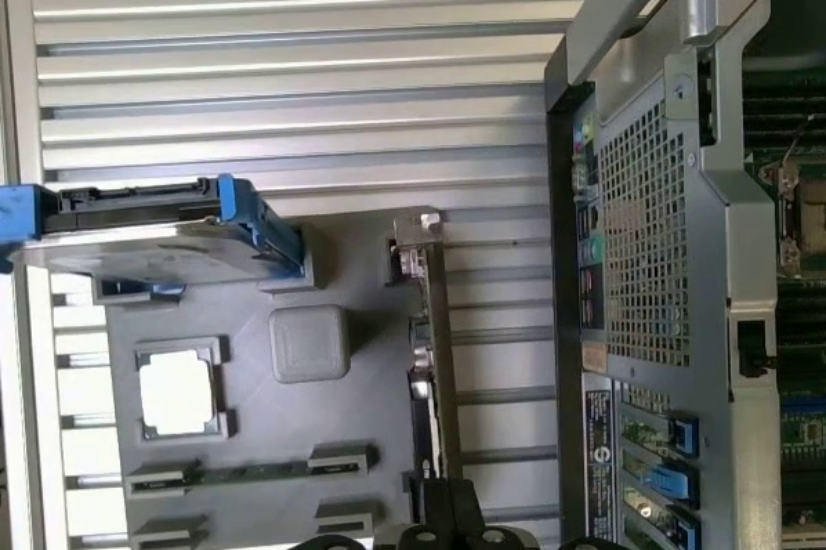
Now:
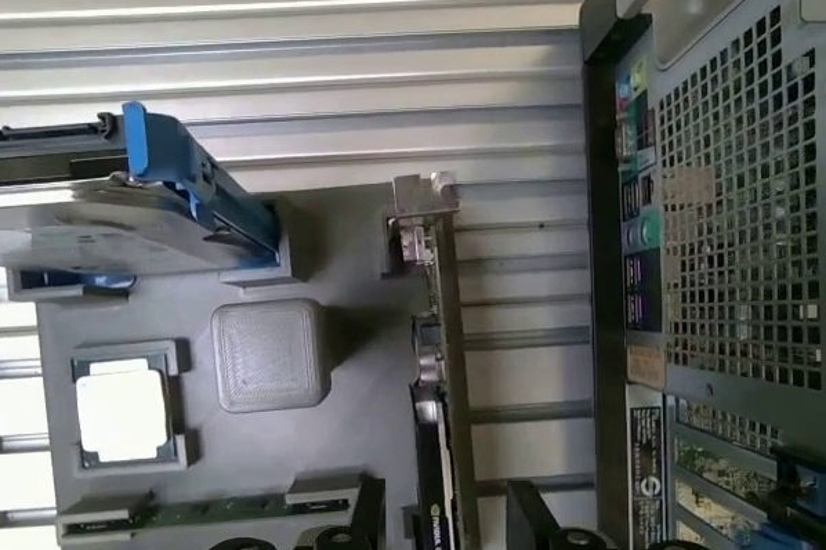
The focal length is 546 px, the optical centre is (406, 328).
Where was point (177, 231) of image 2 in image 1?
[236, 253]
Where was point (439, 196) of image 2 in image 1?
[428, 231]
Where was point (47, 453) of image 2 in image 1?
[112, 429]
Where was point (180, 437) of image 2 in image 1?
[222, 414]
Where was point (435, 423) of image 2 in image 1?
[426, 399]
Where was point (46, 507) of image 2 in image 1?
[111, 473]
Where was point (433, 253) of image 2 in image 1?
[424, 269]
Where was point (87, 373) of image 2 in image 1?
[148, 363]
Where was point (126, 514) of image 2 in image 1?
[180, 475]
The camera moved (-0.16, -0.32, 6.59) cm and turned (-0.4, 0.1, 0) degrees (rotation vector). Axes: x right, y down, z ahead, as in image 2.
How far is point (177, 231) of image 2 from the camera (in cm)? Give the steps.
Same point in image 1: (236, 253)
Lens distortion: small
Without the rotation = (236, 253) rotated by (0.4, -0.1, 0) degrees = (235, 249)
Parallax in x = 235 − 177 = 58 px
Pixels from centre = 235 − 406 = -171 px
Depth = (focal length × move right − pixels from centre × move ahead) / parallax = (546 × (-0.16) − (-171) × 6.59) / 58 = (-87.36 − (-1126.89)) / 58 = 1039.53 / 58 = 17.9 cm
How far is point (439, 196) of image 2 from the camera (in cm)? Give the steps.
Same point in image 1: (428, 231)
Lens distortion: small
Without the rotation = (428, 231) rotated by (0.4, -0.1, 0) degrees = (427, 227)
Parallax in y = 227 − 196 = 31 px
Pixels from centre = 227 − 328 = -101 px
Depth = (focal length × move down − pixels from centre × move ahead) / parallax = (546 × (-0.32) − (-101) × 6.59) / 31 = (-174.72 − (-665.59)) / 31 = 490.87 / 31 = 15.8 cm
